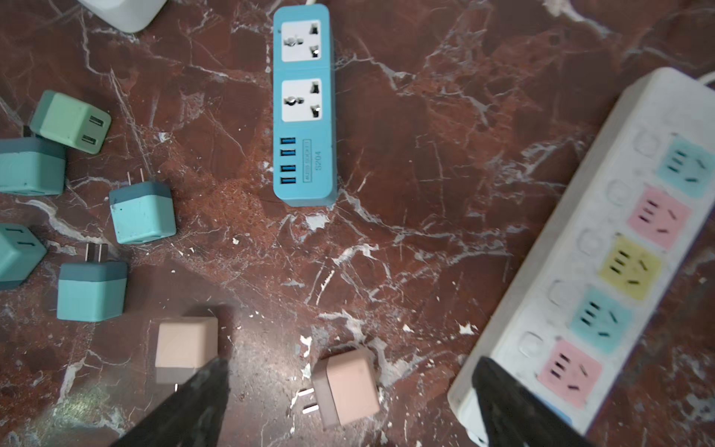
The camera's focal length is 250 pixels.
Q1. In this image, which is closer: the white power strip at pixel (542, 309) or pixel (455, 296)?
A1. white power strip at pixel (542, 309)

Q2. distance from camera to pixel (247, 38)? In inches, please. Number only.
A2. 10.0

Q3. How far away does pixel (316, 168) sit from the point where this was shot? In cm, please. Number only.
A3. 20.6

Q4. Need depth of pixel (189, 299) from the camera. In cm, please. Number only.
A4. 23.5

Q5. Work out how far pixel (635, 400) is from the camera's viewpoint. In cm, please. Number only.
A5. 20.4

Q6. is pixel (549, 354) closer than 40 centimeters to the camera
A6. Yes.

